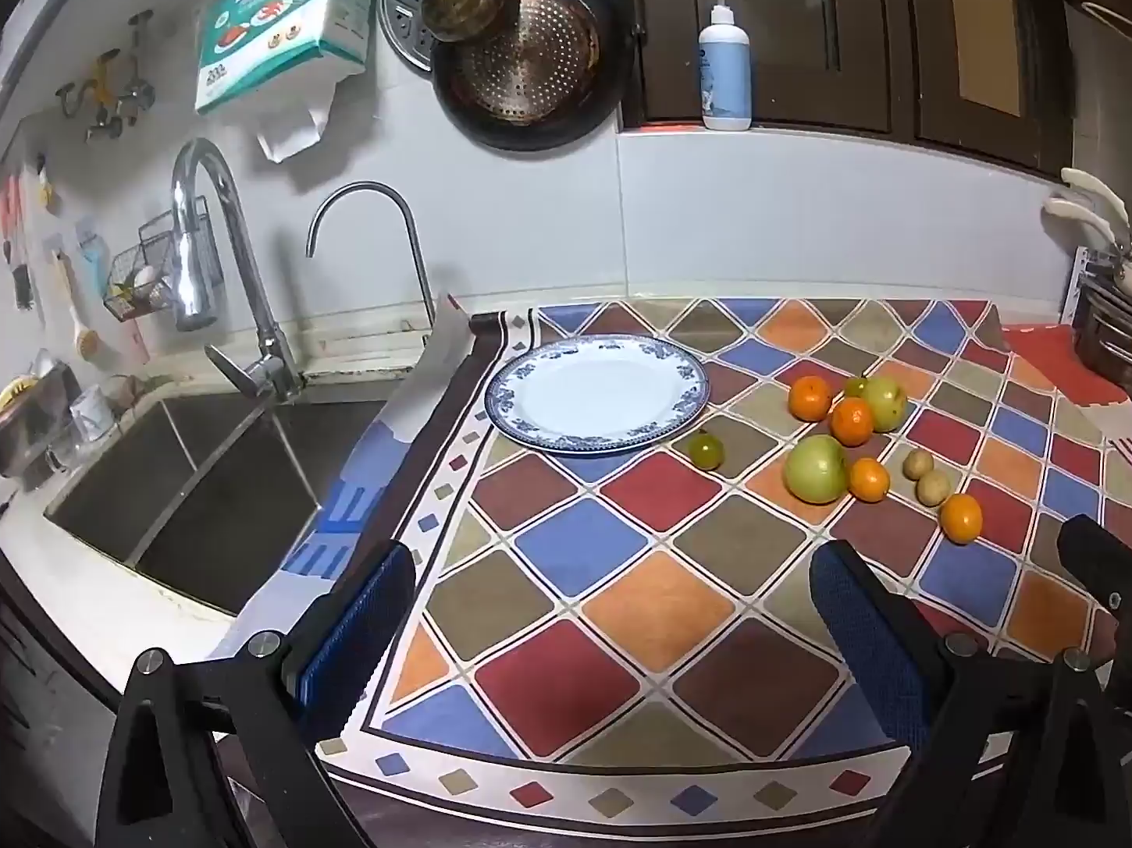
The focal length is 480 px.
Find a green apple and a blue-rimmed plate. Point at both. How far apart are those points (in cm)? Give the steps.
Green apple: pixel (814, 473), depth ≈ 30.7 cm
Blue-rimmed plate: pixel (598, 392), depth ≈ 47.5 cm
Gap across the image ≈ 16.4 cm
Depth gap = 47.5 − 30.7 = 16.8 cm
Total distance = √(gap across the image² + depth gap²) = √(16.4² + 16.8²) = 23.5 cm
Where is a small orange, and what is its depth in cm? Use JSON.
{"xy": [849, 420], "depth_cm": 36.1}
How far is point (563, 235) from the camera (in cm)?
54.9
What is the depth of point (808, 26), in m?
0.436
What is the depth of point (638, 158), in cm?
49.3
